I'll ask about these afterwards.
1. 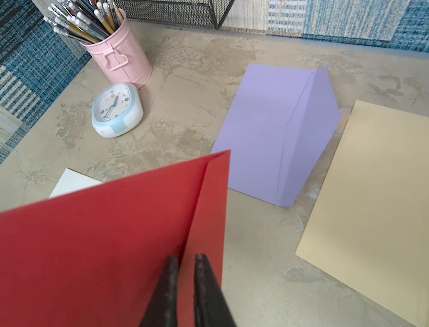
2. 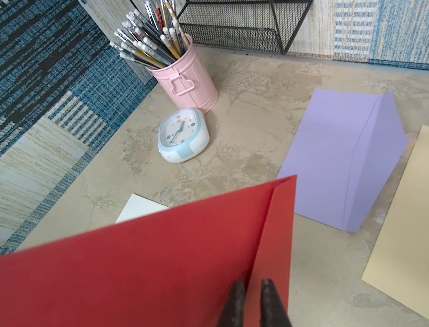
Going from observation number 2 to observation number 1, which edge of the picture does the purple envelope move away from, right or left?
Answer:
right
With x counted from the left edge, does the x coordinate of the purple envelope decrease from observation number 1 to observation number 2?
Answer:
no
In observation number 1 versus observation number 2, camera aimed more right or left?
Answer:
right
